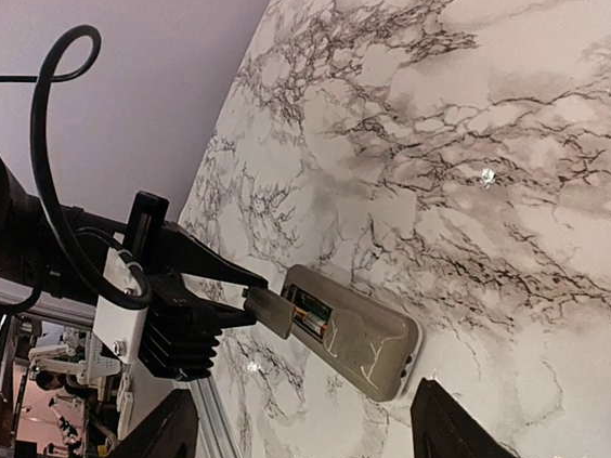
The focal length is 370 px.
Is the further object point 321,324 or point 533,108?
point 321,324

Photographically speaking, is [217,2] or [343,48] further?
[217,2]

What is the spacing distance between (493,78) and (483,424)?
0.592 feet

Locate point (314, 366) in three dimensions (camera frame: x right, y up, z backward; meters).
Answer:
(0.007, -0.099, -0.257)

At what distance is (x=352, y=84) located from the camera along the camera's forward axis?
1.006 feet

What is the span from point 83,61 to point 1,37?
19.3 cm

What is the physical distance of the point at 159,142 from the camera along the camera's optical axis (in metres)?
0.71

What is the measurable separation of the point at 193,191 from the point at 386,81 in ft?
1.64

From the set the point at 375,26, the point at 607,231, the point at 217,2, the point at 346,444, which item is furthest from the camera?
the point at 217,2

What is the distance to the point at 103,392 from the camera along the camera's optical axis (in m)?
1.23

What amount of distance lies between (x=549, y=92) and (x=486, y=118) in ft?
0.13

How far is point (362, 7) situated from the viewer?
0.32 m

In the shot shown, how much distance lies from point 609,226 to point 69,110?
2.614ft

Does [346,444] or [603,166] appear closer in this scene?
[603,166]

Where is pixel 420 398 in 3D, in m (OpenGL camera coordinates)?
(0.032, -0.046, -0.092)

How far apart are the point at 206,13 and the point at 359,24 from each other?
18.75 inches

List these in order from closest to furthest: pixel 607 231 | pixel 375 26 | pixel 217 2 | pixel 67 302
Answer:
pixel 607 231
pixel 375 26
pixel 217 2
pixel 67 302

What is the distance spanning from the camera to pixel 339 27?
353 millimetres

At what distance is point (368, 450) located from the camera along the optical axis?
192 mm

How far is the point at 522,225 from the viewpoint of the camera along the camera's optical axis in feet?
0.50

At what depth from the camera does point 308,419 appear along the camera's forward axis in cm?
24.6

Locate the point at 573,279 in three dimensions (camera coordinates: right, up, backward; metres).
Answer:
(0.111, -0.022, -0.126)

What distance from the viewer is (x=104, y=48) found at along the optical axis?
1.944ft
